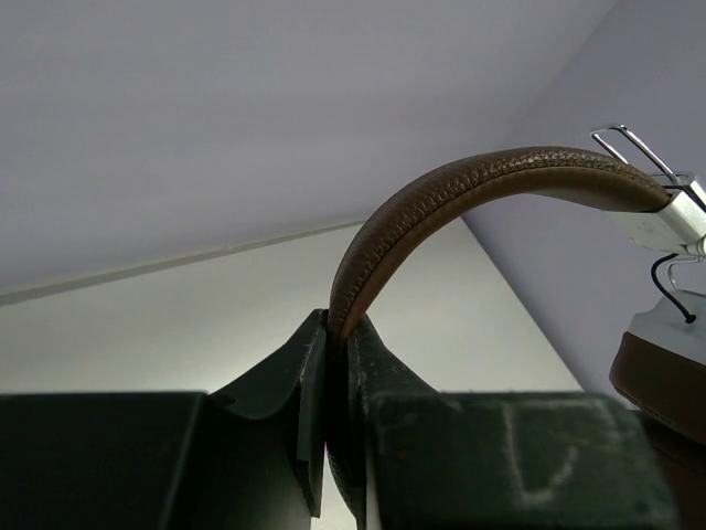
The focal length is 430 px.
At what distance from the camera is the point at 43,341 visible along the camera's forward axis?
0.539m

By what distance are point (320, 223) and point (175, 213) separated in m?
0.285

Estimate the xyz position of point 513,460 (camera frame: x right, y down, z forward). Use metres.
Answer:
(0.011, 0.013, 0.030)

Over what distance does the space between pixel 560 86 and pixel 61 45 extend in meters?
0.741

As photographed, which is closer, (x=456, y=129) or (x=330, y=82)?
(x=330, y=82)

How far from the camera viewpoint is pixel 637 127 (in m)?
0.674

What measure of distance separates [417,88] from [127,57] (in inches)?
15.08

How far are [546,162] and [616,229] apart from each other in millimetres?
737

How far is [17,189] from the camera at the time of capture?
0.442 meters

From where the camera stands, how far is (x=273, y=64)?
0.468 meters

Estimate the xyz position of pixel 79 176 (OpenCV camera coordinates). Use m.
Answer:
(-0.301, -0.104, 0.466)

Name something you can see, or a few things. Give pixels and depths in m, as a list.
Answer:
- brown headband [441,199]: 0.113 m

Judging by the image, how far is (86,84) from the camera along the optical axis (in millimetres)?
387

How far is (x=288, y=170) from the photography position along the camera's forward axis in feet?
2.098

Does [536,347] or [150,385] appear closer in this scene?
[150,385]

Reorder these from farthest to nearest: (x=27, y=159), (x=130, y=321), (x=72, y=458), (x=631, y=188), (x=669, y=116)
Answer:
(x=669, y=116) → (x=130, y=321) → (x=27, y=159) → (x=631, y=188) → (x=72, y=458)

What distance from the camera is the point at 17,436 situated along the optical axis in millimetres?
32

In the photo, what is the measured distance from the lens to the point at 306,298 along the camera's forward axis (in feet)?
2.375
